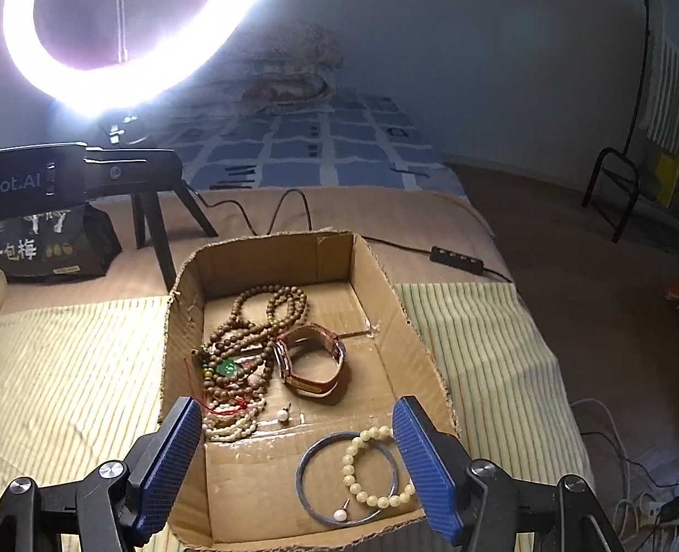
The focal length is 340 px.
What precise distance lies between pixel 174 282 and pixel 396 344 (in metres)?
0.256

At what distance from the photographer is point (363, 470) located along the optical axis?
0.689ft

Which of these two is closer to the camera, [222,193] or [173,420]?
[173,420]

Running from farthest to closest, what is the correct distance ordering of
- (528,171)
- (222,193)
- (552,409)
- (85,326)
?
(528,171) > (222,193) > (85,326) > (552,409)

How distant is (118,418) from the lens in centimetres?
22.4

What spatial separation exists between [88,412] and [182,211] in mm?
348

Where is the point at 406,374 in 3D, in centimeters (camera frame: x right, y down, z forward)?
(5.2, 7.4, 24.8)

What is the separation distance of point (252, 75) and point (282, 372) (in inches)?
39.09

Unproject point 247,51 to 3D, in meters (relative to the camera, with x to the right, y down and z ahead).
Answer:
(-0.253, -0.700, 0.854)

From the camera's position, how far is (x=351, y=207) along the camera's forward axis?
1.651 ft

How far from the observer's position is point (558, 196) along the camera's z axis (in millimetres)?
1519

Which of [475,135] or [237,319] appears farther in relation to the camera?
[475,135]

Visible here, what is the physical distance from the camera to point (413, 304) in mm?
344

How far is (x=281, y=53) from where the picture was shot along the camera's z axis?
87.0 centimetres

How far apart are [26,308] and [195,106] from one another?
87.7 centimetres

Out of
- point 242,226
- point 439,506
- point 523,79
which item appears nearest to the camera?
point 439,506

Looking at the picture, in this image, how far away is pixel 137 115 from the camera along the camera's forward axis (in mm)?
279

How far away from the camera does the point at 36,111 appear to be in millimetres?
539

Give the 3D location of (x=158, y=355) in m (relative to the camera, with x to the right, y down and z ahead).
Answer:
(-0.168, 0.072, 0.279)

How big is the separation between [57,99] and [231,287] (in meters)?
0.287

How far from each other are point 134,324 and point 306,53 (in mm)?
938

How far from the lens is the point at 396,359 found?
0.864 feet

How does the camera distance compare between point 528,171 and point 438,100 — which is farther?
point 528,171
